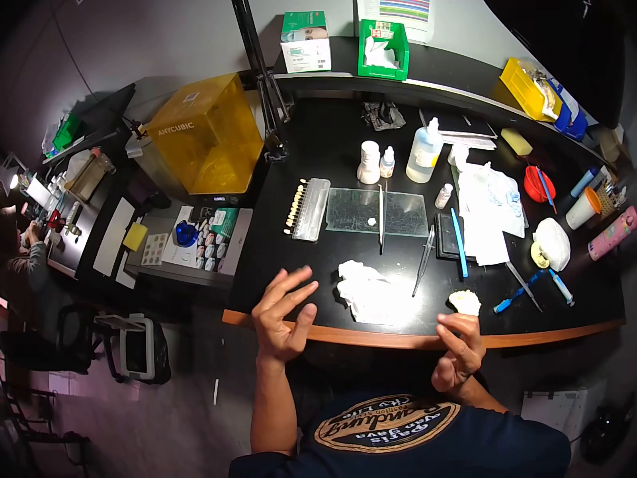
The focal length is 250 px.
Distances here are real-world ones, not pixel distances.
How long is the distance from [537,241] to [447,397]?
39.7 centimetres

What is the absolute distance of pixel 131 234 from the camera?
0.726 m

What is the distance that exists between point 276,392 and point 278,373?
3.3 centimetres

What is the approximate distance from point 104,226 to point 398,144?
3.147ft

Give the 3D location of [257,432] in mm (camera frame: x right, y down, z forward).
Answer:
(-106, 332, 315)

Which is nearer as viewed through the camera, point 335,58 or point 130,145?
point 335,58

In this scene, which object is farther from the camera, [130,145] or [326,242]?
[130,145]

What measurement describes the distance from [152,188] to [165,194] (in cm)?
6.9

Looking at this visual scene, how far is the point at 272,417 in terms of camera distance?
0.317 metres

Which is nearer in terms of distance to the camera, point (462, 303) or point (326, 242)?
point (462, 303)

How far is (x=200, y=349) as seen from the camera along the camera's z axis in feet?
3.486

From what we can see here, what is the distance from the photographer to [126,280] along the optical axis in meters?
0.715

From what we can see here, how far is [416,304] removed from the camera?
379 mm

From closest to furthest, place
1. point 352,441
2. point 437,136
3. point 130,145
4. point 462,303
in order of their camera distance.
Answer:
point 352,441 → point 462,303 → point 437,136 → point 130,145

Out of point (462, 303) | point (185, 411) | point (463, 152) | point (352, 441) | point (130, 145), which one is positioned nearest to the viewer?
point (352, 441)

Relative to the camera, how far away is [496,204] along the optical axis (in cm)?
43.9

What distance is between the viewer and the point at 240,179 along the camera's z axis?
25.90 inches

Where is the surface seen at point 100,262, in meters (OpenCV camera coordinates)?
(-0.765, 0.075, 0.598)

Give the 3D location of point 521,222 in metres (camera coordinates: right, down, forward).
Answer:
(0.470, -0.044, 0.422)

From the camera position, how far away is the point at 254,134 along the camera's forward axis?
69.8 cm

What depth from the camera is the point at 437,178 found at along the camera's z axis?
1.690 ft

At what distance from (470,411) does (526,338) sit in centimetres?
21.0

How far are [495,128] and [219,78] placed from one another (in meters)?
0.812
